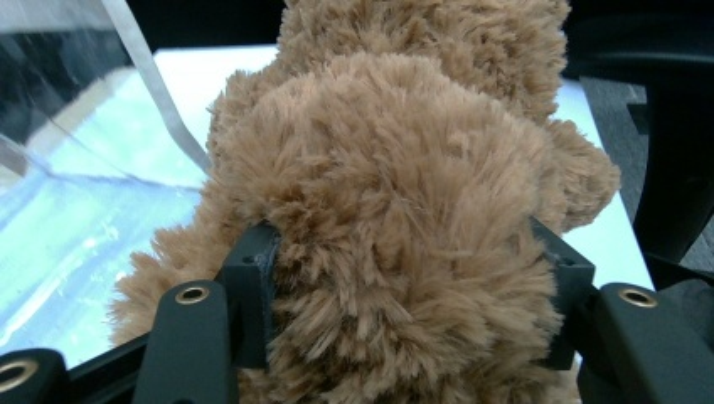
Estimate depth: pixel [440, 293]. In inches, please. It's 2.9 inches away.
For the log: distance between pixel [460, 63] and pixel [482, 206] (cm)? It comes to 7.6 centimeters.
